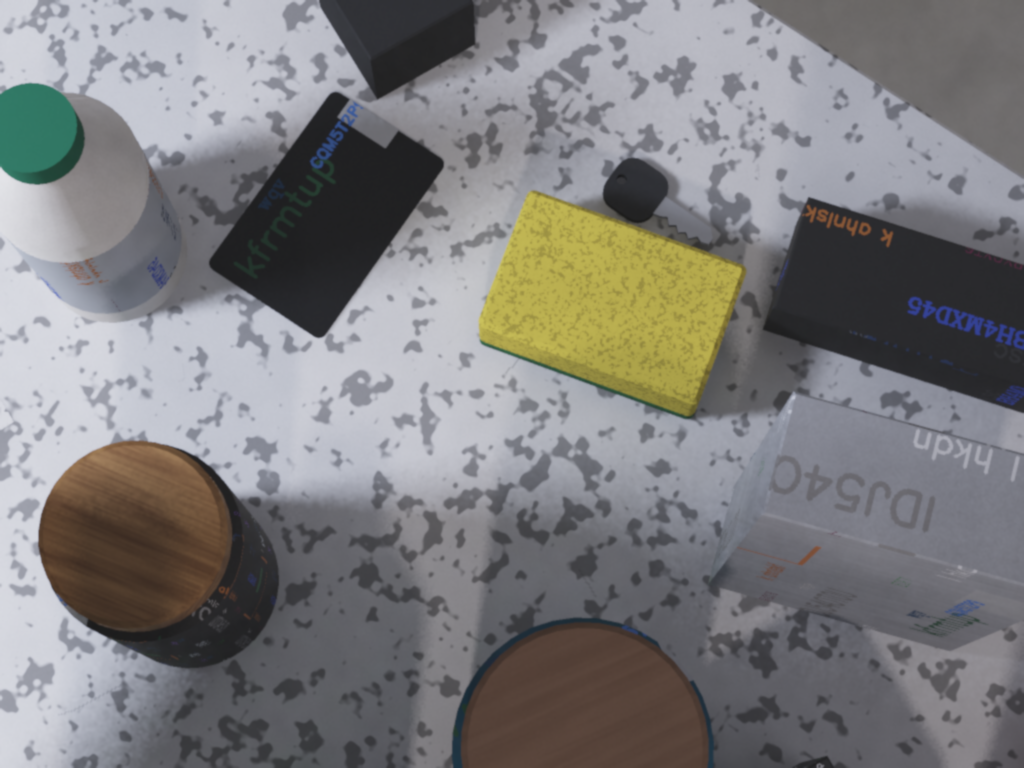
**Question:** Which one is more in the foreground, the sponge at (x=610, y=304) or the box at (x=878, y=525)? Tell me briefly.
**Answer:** The box is closer to the camera.

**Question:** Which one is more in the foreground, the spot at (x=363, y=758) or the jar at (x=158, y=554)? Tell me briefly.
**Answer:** The jar at (x=158, y=554) is closer to the camera.

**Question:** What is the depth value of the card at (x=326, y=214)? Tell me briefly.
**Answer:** The depth is 33 inches.

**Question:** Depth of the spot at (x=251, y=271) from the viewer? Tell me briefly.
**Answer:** Estimated at 32 inches.

